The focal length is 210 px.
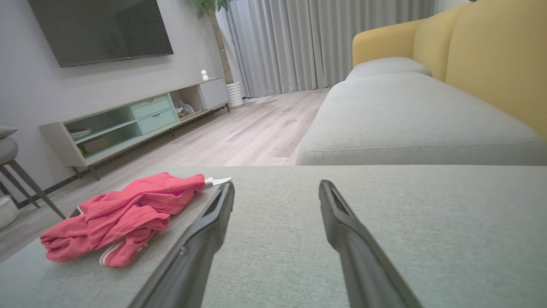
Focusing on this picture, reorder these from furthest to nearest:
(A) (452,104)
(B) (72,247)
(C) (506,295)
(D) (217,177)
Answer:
(A) (452,104)
(D) (217,177)
(B) (72,247)
(C) (506,295)

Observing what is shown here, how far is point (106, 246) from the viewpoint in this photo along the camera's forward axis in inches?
11.31

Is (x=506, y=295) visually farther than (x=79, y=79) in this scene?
No

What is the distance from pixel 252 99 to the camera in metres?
3.755

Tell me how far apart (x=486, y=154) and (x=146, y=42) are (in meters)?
2.860

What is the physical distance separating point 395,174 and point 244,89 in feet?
13.308

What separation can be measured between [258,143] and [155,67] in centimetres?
171.2

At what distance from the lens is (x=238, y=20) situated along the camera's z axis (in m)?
3.432

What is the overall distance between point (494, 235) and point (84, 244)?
465 millimetres

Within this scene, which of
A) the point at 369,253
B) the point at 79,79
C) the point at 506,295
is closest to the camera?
the point at 369,253

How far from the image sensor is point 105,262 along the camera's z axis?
0.832ft

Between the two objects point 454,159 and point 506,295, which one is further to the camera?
point 454,159

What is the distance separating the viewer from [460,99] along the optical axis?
626 millimetres

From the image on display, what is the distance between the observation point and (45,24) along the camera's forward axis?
4.745ft

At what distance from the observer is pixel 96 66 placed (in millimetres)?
1849

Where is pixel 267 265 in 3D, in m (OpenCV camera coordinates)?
(-0.007, 0.094, 0.212)

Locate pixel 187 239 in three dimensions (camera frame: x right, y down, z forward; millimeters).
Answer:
(-31, 24, 74)

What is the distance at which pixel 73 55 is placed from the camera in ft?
5.350

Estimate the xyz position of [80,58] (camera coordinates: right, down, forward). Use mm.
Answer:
(-1610, -946, 1674)

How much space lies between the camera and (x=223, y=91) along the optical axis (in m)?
2.949

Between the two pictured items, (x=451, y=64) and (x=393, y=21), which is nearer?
(x=451, y=64)

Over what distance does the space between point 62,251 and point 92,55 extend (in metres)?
2.260

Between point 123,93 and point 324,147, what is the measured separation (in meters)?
2.355
